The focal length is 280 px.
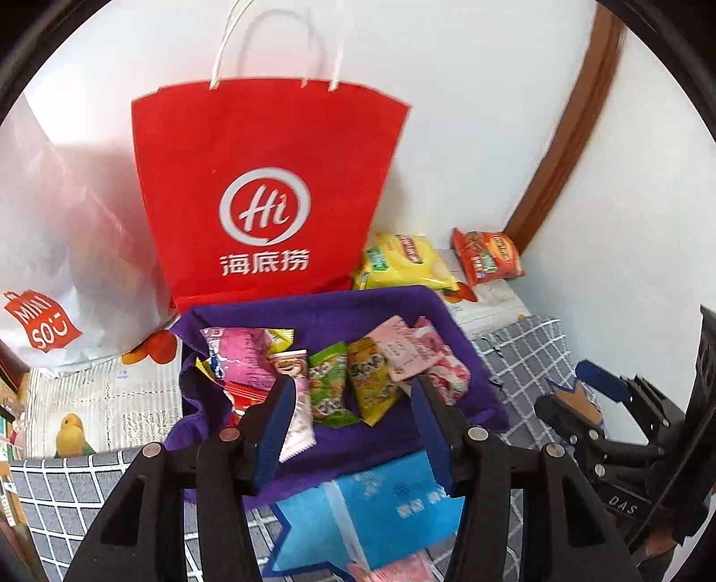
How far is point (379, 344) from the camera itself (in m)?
0.291

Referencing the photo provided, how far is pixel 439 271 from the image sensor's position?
1.428 ft

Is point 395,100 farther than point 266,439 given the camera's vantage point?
Yes

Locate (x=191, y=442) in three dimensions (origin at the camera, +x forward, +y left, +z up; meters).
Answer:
(0.189, 0.140, -0.113)

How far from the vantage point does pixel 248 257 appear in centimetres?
26.7

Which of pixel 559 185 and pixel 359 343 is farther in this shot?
pixel 559 185

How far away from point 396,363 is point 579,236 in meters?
0.525

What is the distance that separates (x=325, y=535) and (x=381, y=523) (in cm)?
6.9

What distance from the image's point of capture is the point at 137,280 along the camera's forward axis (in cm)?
23.1

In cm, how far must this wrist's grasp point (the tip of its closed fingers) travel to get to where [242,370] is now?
13.6

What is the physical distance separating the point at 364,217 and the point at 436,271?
204 mm

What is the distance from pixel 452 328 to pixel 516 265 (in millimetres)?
316

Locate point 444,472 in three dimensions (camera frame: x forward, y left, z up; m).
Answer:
(0.071, -0.028, -0.050)

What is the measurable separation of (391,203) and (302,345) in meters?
0.262

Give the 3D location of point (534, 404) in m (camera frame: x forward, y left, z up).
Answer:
(0.142, -0.118, -0.061)

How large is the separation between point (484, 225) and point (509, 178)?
0.416ft

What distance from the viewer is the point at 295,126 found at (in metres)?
0.177

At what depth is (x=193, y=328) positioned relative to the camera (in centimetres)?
26.7

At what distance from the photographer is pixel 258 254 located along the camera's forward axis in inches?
10.58

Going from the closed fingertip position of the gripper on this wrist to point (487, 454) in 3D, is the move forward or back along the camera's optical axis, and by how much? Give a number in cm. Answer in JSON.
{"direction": "back", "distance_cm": 6.5}

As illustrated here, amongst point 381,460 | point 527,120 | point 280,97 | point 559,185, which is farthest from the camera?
point 559,185

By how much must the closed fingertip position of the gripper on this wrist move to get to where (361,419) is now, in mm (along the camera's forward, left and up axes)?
(139, -9, -77)

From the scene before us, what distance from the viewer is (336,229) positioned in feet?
0.909

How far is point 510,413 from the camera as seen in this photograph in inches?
12.20

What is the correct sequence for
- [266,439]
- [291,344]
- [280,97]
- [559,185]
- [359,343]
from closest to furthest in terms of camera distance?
1. [266,439]
2. [280,97]
3. [359,343]
4. [291,344]
5. [559,185]

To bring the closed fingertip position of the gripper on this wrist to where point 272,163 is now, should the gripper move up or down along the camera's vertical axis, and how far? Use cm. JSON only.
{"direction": "up", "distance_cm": 15.7}
